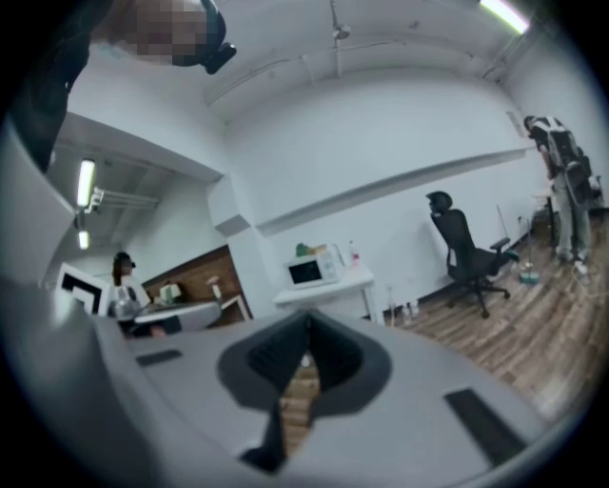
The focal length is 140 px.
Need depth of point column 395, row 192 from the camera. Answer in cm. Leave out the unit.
136.5
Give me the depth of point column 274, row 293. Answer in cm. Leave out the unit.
152.8
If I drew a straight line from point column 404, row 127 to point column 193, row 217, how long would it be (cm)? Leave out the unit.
303.7
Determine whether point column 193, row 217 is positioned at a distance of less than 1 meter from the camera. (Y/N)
N.
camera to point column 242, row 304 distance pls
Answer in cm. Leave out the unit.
184.4
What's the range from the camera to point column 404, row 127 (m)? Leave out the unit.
1.136
